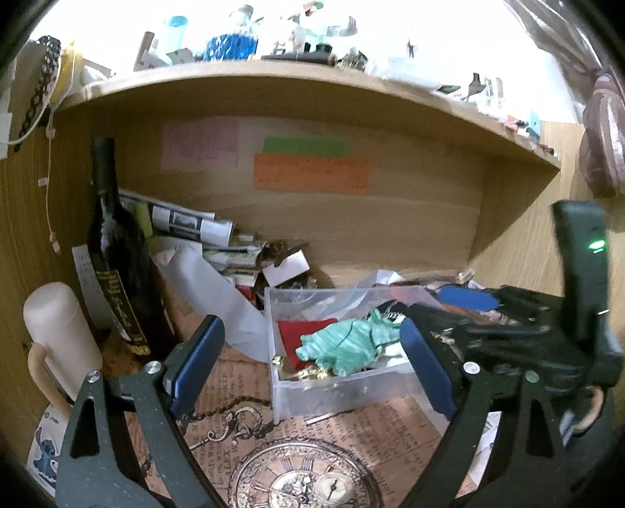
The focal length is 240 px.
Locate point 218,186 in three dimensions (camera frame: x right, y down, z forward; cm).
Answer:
(-16.5, -11.7, 38.9)

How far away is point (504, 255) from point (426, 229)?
0.658ft

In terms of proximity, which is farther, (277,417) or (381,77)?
(277,417)

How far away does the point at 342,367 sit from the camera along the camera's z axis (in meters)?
0.201

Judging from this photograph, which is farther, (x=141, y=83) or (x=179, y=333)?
(x=179, y=333)

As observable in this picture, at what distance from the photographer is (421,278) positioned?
52.8 centimetres

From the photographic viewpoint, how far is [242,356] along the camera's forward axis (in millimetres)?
267

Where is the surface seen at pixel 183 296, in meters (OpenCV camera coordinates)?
(-0.164, 0.055, 0.269)

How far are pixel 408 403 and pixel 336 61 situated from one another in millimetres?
372

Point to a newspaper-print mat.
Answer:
(305, 461)

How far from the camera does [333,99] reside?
22.8 centimetres

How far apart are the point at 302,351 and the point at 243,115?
36.5 cm

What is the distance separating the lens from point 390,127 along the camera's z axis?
0.353 metres

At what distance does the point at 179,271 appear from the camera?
0.885 feet

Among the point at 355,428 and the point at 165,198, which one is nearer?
the point at 355,428

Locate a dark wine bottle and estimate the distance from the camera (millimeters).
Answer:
[117,274], 179 millimeters

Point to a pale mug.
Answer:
(59, 336)

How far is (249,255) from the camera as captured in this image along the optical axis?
0.331 meters

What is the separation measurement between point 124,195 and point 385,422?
42.9cm

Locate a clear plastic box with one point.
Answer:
(336,391)

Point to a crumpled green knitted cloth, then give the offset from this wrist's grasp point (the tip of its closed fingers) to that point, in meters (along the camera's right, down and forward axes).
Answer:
(344, 346), offset (0.031, 0.058, 0.093)

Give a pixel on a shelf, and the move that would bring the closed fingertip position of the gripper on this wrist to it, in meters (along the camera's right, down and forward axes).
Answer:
[297,90], offset (-0.015, -0.199, 0.073)

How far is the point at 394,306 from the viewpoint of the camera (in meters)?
0.315
